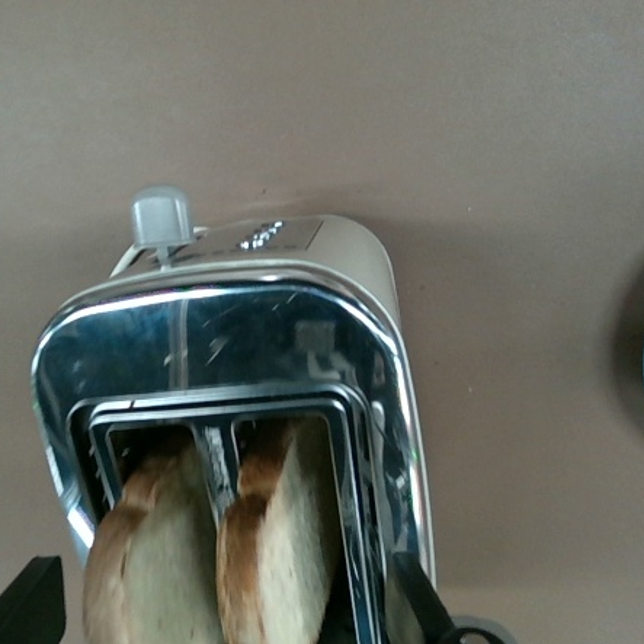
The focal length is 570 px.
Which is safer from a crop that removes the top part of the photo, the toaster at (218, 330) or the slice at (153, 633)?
the slice
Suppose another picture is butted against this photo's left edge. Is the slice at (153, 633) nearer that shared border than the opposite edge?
yes
